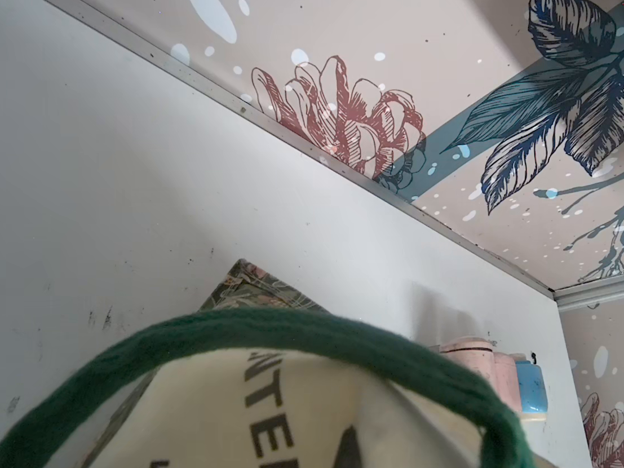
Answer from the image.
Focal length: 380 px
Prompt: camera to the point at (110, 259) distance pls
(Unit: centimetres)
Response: 29.4 centimetres.

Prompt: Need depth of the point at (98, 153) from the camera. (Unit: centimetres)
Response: 31.3 centimetres.

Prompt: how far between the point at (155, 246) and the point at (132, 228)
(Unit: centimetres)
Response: 2.0 centimetres.

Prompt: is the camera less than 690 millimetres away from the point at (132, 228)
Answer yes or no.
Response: Yes.

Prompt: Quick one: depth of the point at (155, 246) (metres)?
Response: 0.316 metres.

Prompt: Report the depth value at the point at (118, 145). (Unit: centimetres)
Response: 32.4 centimetres.

